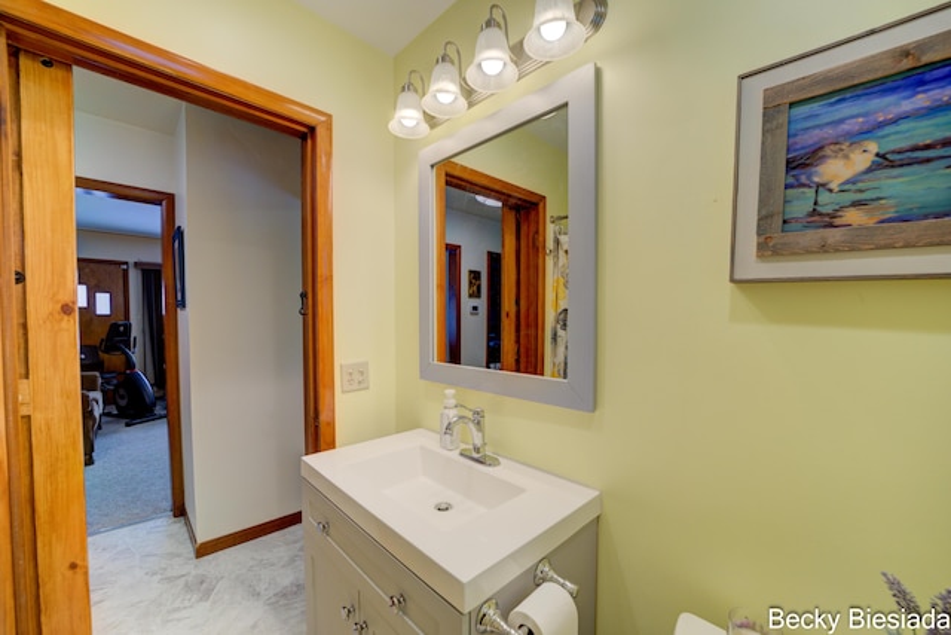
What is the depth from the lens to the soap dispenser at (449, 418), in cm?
126.3
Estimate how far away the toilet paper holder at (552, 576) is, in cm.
79.2
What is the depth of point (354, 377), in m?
1.498
